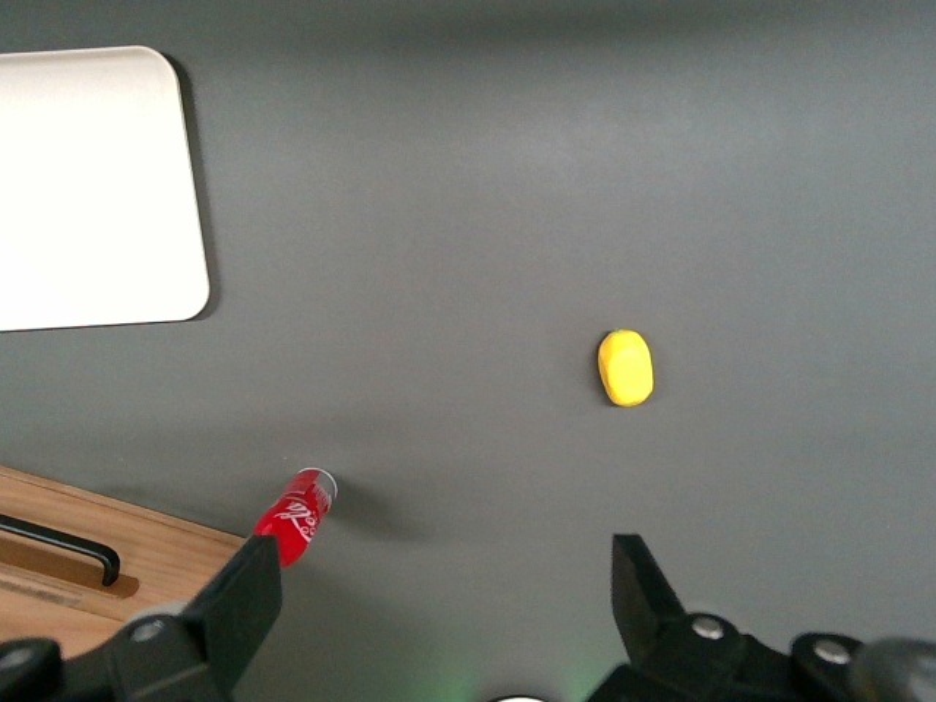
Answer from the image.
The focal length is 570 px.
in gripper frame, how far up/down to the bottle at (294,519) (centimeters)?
15.7 down

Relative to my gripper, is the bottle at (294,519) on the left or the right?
left

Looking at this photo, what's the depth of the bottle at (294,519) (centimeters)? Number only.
53.9

